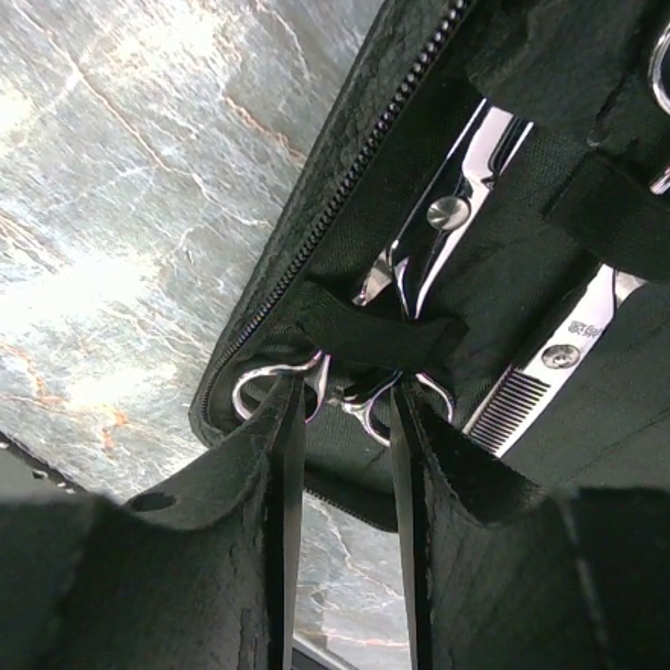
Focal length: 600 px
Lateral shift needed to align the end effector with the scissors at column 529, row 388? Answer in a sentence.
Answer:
The arm's lateral step to align the jaws with the scissors at column 529, row 388 is 0.043 metres right.
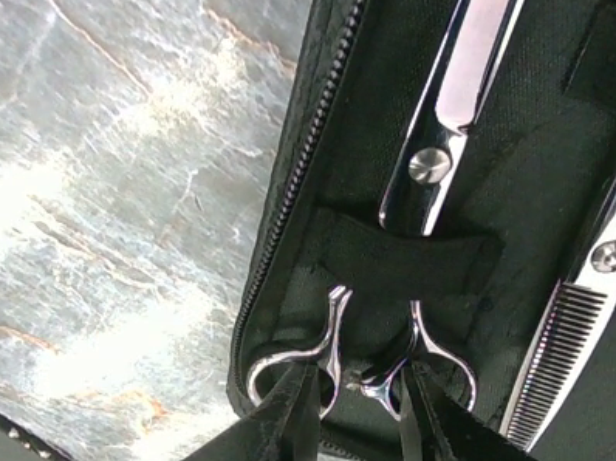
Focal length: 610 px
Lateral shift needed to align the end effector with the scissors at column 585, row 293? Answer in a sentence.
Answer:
The arm's lateral step to align the jaws with the scissors at column 585, row 293 is 0.047 metres right.
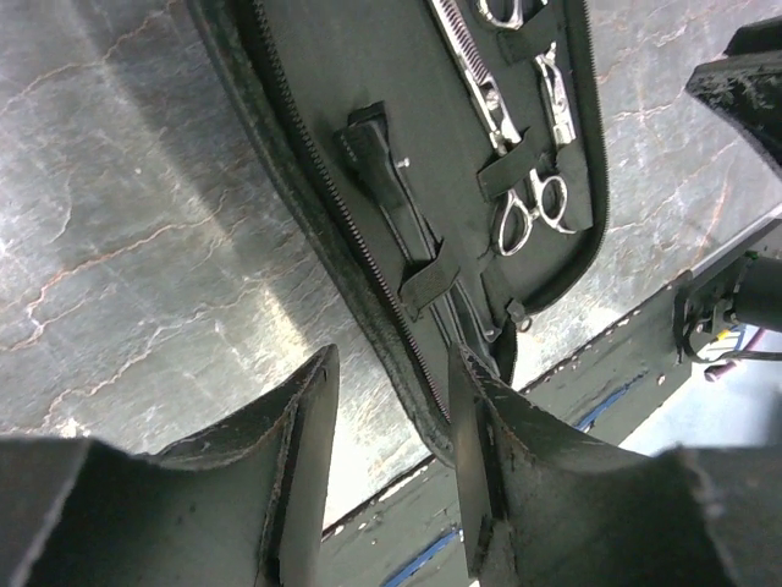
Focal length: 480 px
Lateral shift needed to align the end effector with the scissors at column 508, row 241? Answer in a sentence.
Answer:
The arm's lateral step to align the jaws with the scissors at column 508, row 241 is 0.060 metres right.
